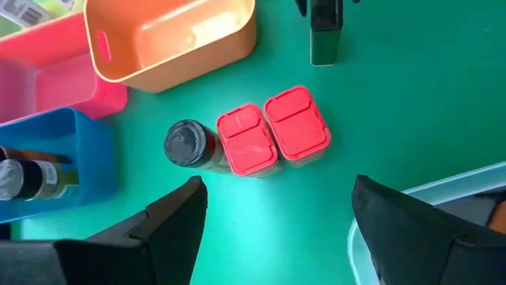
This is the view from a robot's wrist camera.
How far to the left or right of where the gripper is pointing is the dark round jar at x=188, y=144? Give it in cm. 7.3cm to the left
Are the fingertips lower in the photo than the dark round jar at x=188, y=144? yes
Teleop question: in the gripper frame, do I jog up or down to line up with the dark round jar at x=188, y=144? down
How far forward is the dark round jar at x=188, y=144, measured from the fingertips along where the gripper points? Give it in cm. 12.8cm
